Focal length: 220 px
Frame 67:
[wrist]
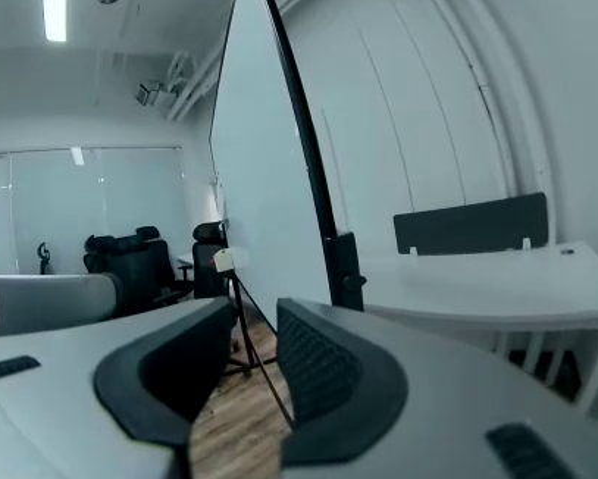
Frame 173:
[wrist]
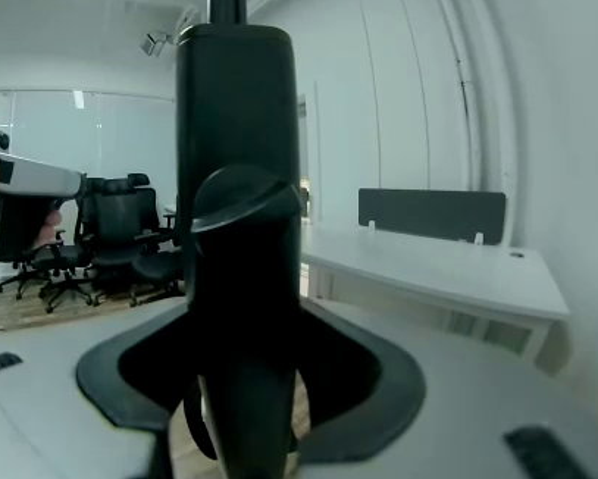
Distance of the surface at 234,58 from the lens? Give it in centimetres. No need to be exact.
6 centimeters, roughly.
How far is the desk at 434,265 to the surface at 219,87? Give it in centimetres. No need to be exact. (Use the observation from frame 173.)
My estimate is 96 centimeters.
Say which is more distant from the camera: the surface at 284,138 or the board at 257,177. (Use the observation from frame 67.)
It would be the board at 257,177.
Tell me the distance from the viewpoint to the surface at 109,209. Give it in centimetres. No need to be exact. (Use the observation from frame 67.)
It's about 203 centimeters away.
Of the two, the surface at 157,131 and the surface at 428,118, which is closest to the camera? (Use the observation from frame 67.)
Going with the surface at 428,118.
